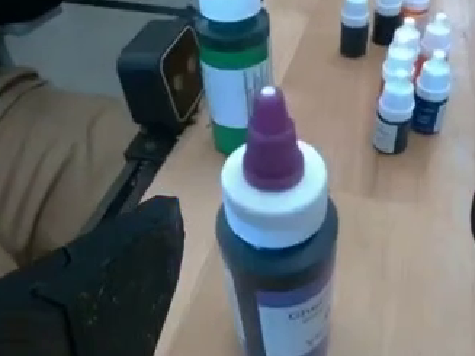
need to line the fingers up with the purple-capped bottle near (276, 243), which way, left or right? left
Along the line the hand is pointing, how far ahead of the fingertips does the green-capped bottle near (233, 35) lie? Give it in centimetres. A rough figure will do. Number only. 11
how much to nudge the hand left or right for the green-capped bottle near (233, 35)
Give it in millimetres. 34 to the left
